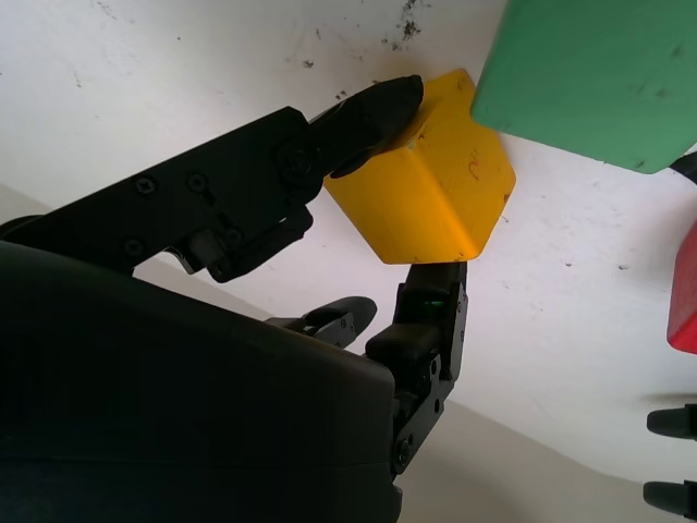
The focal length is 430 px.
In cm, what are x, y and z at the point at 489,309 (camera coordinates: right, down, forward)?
(10.3, 3.7, 33.5)

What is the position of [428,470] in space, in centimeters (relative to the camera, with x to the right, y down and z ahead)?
(15.8, 46.3, 95.0)

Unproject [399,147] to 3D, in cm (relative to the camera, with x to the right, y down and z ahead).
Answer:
(1.1, -3.1, 11.6)

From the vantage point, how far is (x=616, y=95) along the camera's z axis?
0.283ft

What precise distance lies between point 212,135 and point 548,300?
240mm

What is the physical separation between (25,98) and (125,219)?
1.126 ft

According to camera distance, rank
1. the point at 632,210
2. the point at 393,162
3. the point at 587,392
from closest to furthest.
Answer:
the point at 393,162
the point at 632,210
the point at 587,392

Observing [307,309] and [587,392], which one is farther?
[307,309]

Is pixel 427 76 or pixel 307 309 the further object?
pixel 307 309

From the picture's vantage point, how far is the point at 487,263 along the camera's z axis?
27.2 centimetres

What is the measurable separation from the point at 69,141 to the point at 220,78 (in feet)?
0.74

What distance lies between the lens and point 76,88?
0.27 meters

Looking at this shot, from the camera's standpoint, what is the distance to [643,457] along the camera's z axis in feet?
1.92

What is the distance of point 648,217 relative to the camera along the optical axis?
183 millimetres

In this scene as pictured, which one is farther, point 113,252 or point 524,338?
point 524,338

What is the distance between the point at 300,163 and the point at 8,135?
18.00 inches

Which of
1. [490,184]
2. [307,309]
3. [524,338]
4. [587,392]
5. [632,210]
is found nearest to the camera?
[490,184]

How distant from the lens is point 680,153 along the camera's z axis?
0.09 metres

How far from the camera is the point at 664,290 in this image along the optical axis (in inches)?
8.89

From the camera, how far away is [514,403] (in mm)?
591

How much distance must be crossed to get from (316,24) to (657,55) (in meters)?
0.12

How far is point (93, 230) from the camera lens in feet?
0.23

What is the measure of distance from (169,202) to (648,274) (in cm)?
23.4
